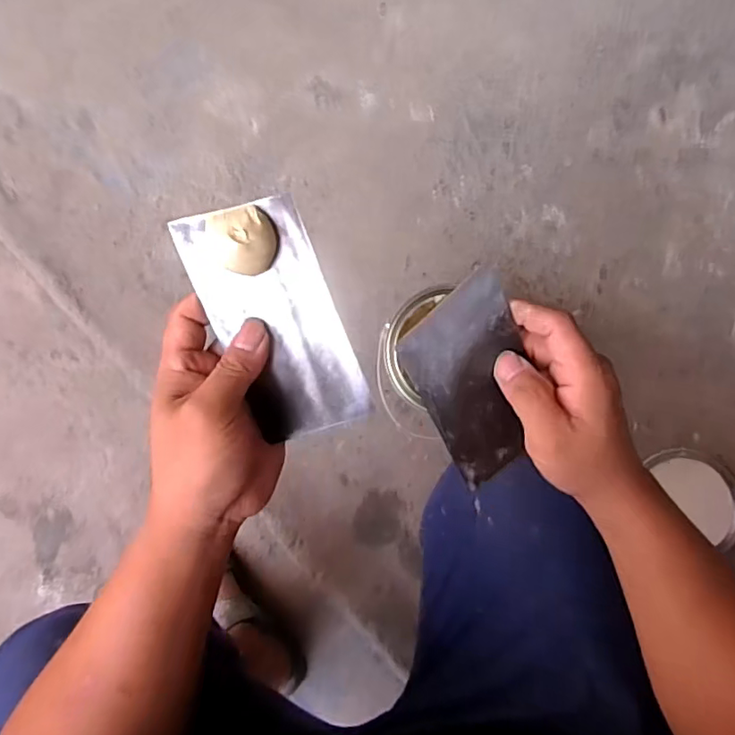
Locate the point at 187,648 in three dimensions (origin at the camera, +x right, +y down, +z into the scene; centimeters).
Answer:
(-10.4, 16.2, 32.8)

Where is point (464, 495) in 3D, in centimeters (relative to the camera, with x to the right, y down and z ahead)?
(8.9, 11.8, 52.3)

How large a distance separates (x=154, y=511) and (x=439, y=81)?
2.649ft

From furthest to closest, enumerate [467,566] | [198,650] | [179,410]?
[467,566] → [198,650] → [179,410]

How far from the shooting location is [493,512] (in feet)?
1.621

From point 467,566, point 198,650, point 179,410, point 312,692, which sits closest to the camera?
point 179,410

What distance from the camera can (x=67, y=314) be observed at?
2.858ft

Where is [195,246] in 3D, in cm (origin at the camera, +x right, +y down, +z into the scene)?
(-9.7, -6.8, 31.6)

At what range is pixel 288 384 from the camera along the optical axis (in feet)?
1.077

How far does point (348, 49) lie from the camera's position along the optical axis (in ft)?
2.933

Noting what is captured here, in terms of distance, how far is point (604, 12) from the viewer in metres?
0.875

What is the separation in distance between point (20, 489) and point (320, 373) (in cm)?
79.6

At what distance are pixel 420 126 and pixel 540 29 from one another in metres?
0.249

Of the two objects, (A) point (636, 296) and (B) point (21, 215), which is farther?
(B) point (21, 215)

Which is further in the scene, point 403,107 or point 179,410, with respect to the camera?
point 403,107

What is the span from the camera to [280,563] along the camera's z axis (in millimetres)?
818

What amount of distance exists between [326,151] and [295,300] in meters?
0.645

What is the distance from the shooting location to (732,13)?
874mm

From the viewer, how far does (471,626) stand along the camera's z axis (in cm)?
47.9

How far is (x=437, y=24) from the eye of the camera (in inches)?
35.08

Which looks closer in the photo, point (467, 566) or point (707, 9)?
point (467, 566)

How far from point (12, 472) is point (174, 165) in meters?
0.554

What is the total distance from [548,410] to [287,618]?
0.634m
